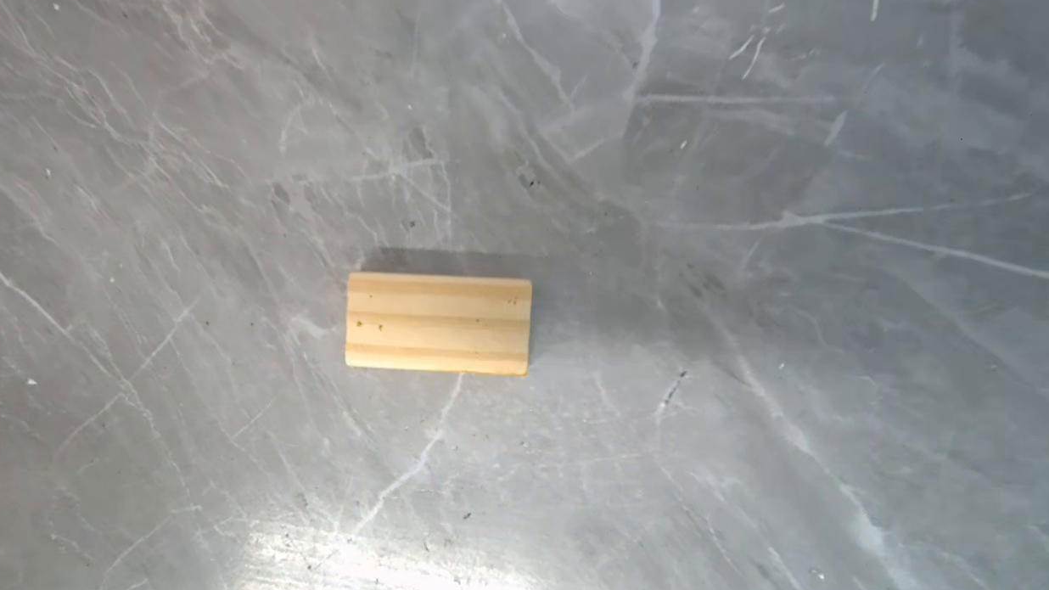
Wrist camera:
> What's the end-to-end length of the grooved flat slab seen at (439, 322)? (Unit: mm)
Roughly 59 mm
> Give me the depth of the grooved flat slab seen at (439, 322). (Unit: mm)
Roughly 184 mm
